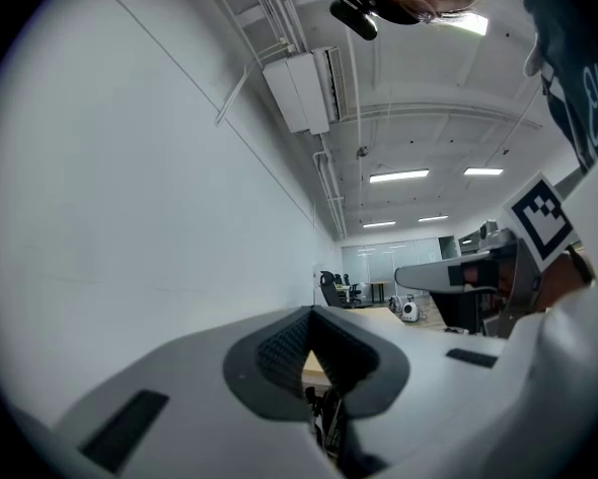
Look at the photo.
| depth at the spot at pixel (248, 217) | 44.1 inches. |
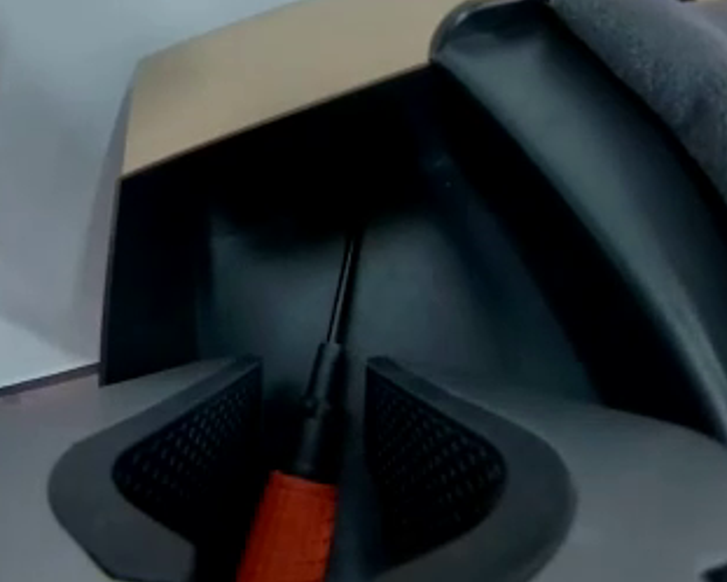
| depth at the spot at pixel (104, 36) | 9.5 inches. |
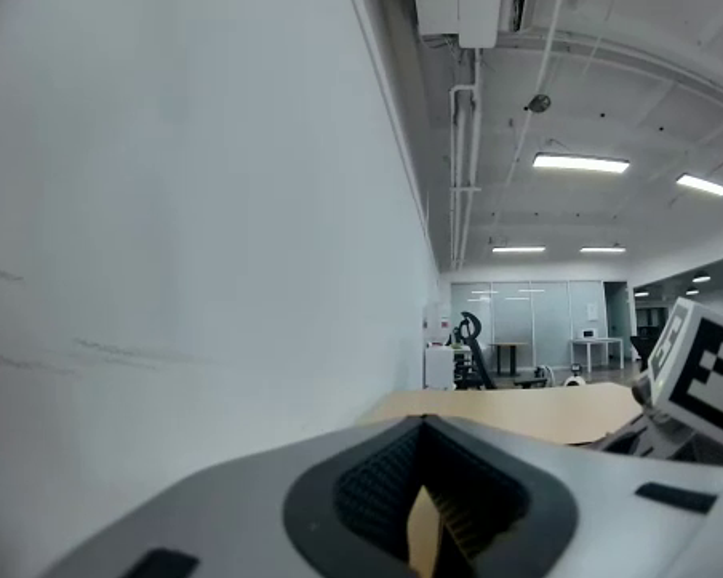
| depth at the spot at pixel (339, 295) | 25.1 inches. |
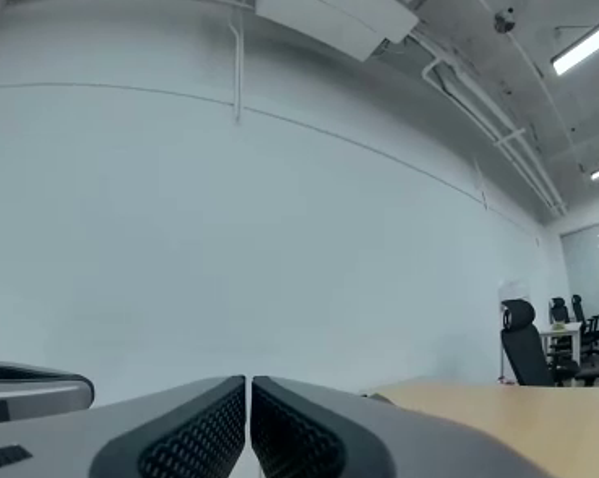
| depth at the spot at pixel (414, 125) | 75.5 inches. |
